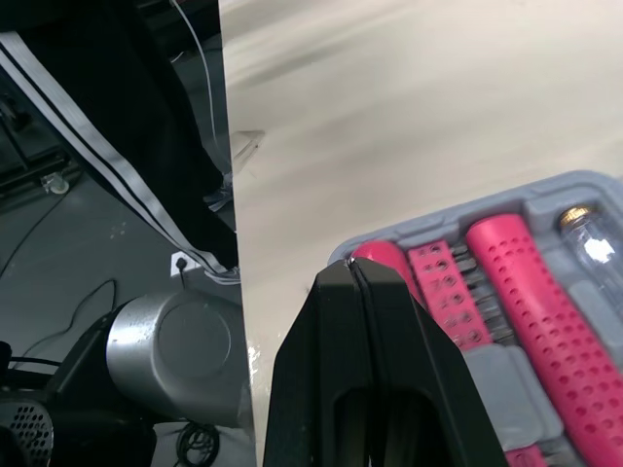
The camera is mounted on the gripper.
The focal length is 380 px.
Operator: Determine whether pixel (572, 250) is located at a distance greater than 9 cm from the camera. Yes or no?
Robot: Yes
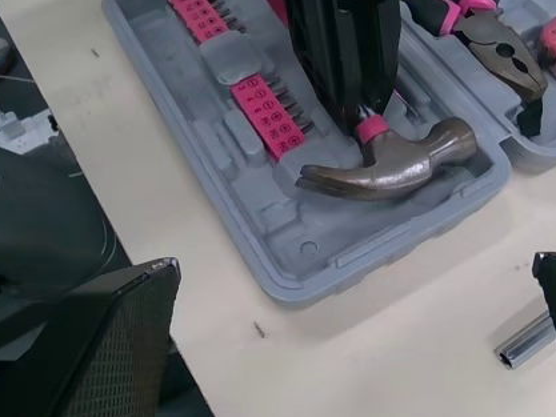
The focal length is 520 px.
Operator: Determine whether pixel (495, 348) is located at a distance greater than 9 cm from the camera. Yes or no?
Robot: Yes
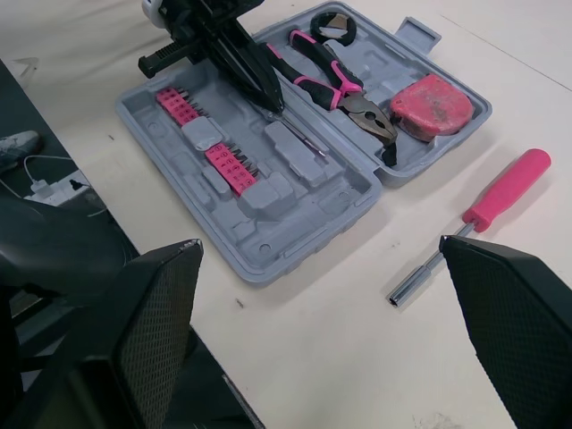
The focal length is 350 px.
Operator: Determine whether pixel (104, 202) is located at a distance greater than 10 cm from the camera. Yes or no?
Robot: Yes
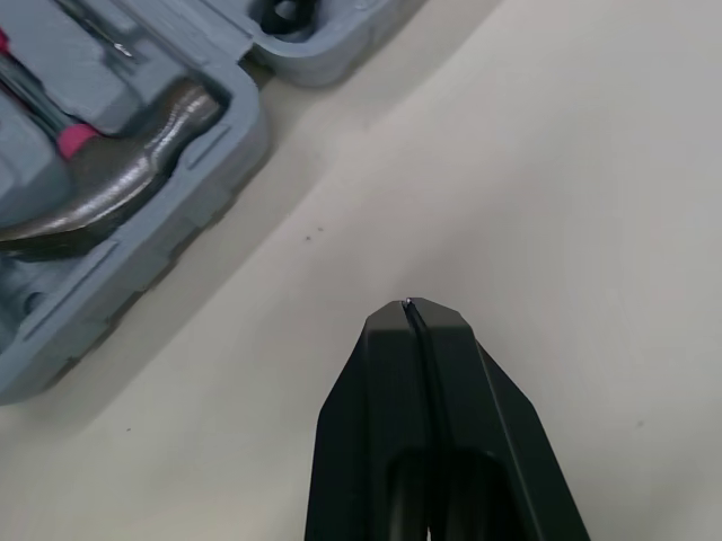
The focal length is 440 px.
Operator: Determine whether pixel (179, 229) is located at a distance greater than 30 cm from the camera. Yes or no?
Robot: No
